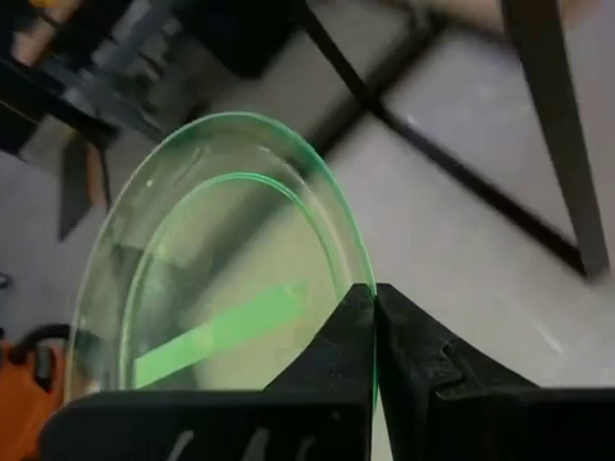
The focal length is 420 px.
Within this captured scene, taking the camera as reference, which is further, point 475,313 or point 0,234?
point 0,234

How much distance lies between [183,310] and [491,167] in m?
0.186

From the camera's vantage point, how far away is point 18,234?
336.5 cm

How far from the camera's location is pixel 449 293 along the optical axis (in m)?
0.220

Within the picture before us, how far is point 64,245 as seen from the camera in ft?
9.023

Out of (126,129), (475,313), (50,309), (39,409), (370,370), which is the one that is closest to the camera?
(370,370)

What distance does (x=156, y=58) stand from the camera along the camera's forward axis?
2447mm

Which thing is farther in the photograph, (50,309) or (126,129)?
(126,129)

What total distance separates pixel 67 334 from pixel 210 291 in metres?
1.843

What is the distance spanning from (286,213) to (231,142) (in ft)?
0.117

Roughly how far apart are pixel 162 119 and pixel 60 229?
1074 millimetres

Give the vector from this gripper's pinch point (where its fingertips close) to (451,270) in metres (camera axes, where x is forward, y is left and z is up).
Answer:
(0.117, -0.062, -0.002)

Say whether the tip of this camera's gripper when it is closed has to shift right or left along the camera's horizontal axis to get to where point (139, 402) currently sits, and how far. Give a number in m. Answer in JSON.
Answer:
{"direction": "left", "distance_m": 0.033}

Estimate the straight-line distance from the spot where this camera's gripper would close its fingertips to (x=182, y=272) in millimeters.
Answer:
96

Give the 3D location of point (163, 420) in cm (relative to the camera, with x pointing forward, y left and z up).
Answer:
(3.5, 1.2, -1.6)

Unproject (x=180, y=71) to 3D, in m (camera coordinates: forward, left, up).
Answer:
(2.647, 0.787, 0.993)

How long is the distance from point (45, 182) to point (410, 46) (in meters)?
3.944

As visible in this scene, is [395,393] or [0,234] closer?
[395,393]

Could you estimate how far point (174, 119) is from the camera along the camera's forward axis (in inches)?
99.09

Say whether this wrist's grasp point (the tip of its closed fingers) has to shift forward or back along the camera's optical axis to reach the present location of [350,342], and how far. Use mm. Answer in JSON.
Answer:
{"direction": "back", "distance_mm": 38}

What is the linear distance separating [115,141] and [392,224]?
314.9 centimetres

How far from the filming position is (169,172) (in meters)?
0.176

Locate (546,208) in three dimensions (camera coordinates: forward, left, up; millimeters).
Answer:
(208, -125, 12)

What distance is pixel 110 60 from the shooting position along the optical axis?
225.4cm

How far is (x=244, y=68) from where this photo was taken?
2.200 m

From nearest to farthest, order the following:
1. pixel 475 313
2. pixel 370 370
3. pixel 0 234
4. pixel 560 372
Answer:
pixel 370 370 < pixel 560 372 < pixel 475 313 < pixel 0 234

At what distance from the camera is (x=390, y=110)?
31.2 centimetres
